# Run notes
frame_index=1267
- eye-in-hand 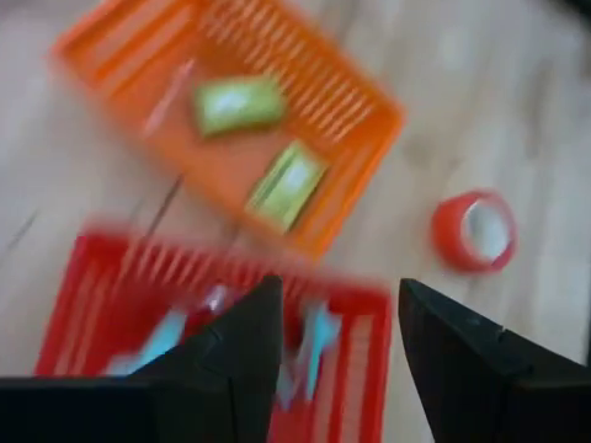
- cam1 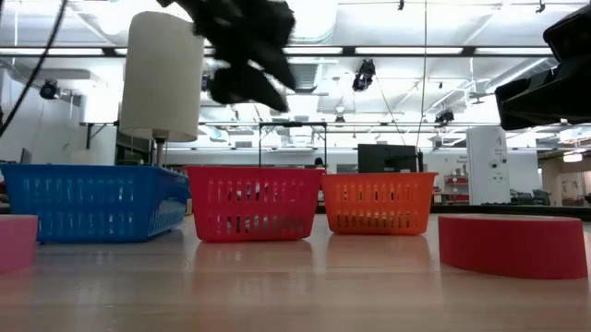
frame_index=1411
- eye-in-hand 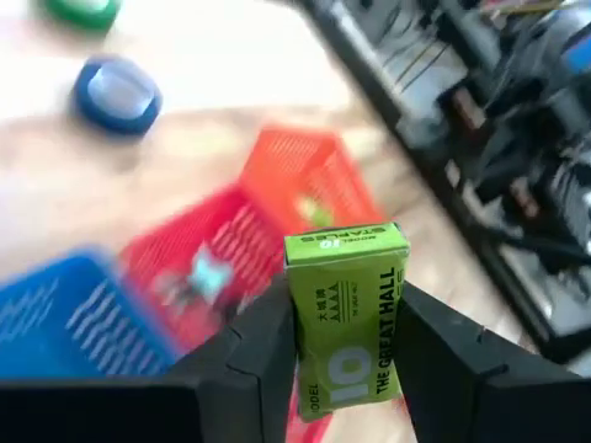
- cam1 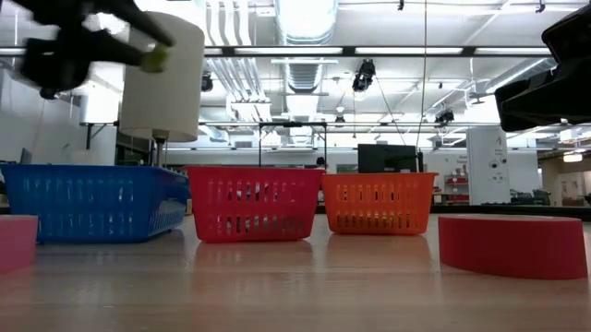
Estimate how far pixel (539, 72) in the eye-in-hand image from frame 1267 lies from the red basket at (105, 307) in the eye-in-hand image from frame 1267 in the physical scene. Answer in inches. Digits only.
19.7
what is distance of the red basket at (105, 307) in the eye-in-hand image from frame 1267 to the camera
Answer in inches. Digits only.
8.0
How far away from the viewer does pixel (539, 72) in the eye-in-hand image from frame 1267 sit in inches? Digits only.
17.7
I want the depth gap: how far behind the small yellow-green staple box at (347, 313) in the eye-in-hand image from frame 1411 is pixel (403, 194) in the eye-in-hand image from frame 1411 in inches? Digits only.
21.8
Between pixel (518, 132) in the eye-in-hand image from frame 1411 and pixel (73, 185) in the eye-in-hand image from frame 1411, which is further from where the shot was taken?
pixel (518, 132) in the eye-in-hand image from frame 1411
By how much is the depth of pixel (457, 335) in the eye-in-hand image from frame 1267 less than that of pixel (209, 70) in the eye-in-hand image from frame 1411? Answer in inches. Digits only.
15.3
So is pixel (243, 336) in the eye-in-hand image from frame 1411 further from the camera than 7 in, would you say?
no
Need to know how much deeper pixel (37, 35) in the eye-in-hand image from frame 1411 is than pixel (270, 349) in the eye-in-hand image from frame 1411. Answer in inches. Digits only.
10.0
